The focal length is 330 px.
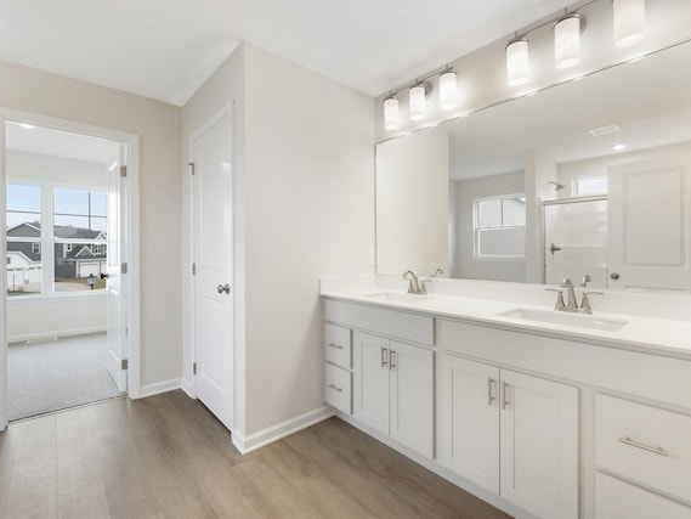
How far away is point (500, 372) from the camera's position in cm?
144

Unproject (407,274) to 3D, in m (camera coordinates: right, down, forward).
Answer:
(0.45, 0.11, 2.40)

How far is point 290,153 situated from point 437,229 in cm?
112

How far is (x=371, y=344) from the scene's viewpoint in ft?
6.59

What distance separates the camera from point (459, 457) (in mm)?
1589

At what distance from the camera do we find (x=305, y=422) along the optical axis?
221cm

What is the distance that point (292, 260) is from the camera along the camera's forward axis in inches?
84.3

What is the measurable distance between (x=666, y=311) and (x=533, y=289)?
527 millimetres

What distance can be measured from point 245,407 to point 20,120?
7.95 feet

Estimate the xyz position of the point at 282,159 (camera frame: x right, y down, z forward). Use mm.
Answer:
(-404, -636, 2091)

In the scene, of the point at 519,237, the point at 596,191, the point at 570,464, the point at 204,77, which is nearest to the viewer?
the point at 570,464

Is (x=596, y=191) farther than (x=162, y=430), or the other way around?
(x=162, y=430)

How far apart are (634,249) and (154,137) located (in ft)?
10.8

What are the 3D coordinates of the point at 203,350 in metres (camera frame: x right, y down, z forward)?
(-1.09, 0.70, 2.49)

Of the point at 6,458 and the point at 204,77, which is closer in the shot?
the point at 6,458

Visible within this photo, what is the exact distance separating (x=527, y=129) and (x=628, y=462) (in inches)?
62.8

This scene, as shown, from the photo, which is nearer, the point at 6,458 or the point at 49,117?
the point at 6,458

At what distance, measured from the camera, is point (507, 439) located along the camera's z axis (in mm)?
1426

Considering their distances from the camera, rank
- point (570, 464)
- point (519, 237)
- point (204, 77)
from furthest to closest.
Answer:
1. point (204, 77)
2. point (519, 237)
3. point (570, 464)

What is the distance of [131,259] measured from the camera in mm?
2586

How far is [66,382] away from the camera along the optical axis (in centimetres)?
287

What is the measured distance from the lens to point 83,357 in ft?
11.6

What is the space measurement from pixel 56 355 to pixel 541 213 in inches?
191
